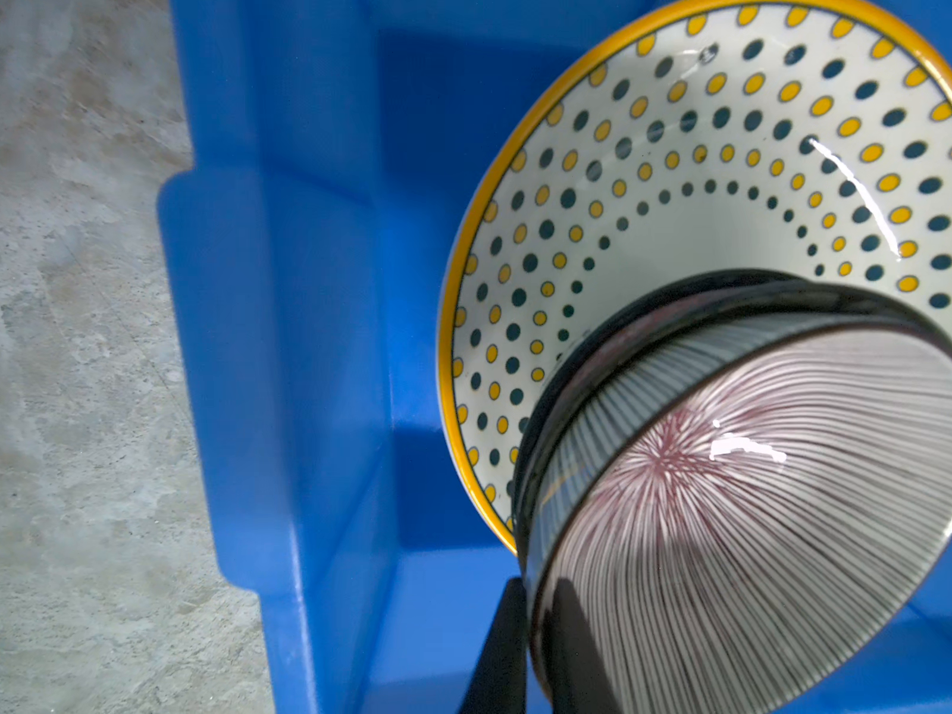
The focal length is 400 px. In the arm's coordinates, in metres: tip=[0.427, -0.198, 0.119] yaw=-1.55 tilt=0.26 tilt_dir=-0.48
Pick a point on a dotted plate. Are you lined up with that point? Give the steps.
Dotted plate: at (764, 135)
Spot straight below the gripper: (509, 481)
Offset right in the picture ~ 0.093 m
Offset up in the picture ~ 0.112 m
Picture right, in the arm's axes = (cos(yaw), sin(yaw)) = (cos(-1.55), sin(-1.55)) = (0.021, -1.000)
Picture up, in the arm's axes = (-sin(yaw), cos(yaw)) = (1.000, 0.021)
Move = offset right * picture right + offset up * picture up = 0.093 * (0.021, -1.000) + 0.112 * (1.000, 0.021) = (0.114, -0.091) m
New position = tip + move = (0.427, -0.198) + (0.114, -0.091) = (0.541, -0.289) m
Length of the move = sqrt(0.114**2 + (-0.091)**2) = 0.146 m
Lined up (within 0.02 m)? 0.146 >= 0.02, so no
